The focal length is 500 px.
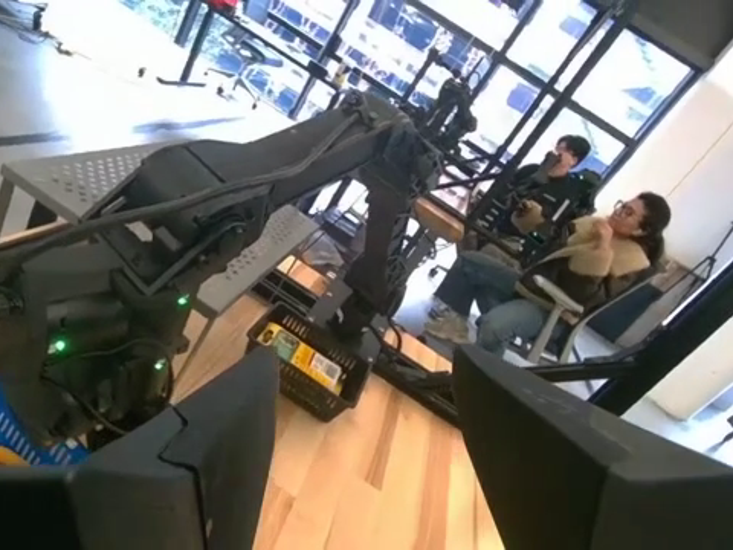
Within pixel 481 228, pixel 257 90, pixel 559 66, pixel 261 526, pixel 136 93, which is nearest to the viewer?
pixel 261 526

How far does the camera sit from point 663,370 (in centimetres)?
66.7

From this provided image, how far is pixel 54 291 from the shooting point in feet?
0.83

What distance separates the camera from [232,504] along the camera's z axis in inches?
2.71

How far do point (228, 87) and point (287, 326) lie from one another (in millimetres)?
4482

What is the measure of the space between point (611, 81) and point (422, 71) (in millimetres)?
1536

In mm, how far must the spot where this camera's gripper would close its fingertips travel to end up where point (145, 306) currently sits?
220

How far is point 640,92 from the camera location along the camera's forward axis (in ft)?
13.61

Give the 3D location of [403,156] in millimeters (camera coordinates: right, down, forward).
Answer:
(34, -112, 473)

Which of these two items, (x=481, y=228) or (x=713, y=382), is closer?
(x=481, y=228)

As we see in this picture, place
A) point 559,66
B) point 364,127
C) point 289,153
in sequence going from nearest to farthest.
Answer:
point 289,153 → point 364,127 → point 559,66

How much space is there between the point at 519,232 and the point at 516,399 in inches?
92.17

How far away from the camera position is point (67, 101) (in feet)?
9.84

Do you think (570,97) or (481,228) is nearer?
(481,228)

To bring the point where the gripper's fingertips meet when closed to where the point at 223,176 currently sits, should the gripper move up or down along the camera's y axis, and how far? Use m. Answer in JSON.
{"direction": "up", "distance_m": 0.084}

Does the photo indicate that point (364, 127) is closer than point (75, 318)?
No

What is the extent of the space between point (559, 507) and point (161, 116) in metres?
4.10

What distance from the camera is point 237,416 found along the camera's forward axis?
2.75 inches

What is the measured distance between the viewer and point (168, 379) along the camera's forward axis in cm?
35.4

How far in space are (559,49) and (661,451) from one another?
15.659 ft

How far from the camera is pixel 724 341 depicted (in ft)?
12.70

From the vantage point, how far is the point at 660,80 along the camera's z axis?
409.5 centimetres

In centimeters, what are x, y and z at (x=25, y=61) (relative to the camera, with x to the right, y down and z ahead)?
(-228.5, -142.9, 311.6)

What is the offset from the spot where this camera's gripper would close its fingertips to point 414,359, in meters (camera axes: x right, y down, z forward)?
(0.078, 0.123, 0.731)

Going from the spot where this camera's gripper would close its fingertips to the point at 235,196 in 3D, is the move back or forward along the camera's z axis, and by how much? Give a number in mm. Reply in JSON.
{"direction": "forward", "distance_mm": 194}

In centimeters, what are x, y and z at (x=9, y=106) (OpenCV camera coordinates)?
(-196.0, -92.9, 255.0)

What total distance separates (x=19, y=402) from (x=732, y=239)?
4.90 m
